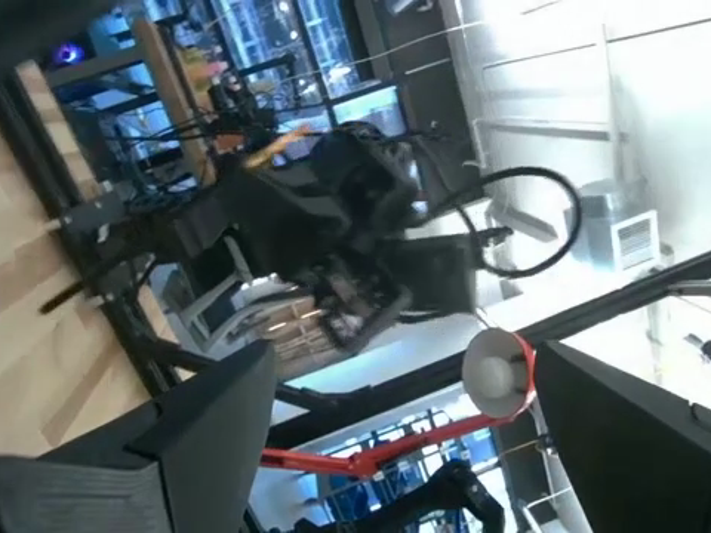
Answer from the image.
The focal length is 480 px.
**Question:** Tell me the distance from the camera to point [237, 113].
**Answer:** Approx. 1.82 m

**Question:** Compute the depth of point [579, 59] in camera coordinates.
**Answer:** Approx. 2.99 m

**Question:** Which one's further back, point [538, 483] or point [653, 148]?
**Answer:** Point [538, 483]

**Question:** Between point [579, 59] and point [637, 76], what's the distance?
**Answer:** Approx. 0.50 m

